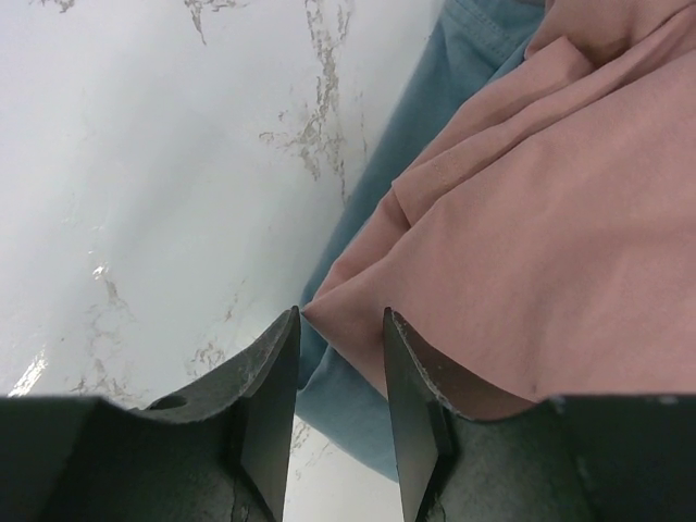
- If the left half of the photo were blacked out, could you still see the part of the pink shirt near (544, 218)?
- Yes
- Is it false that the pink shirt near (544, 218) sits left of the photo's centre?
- Yes
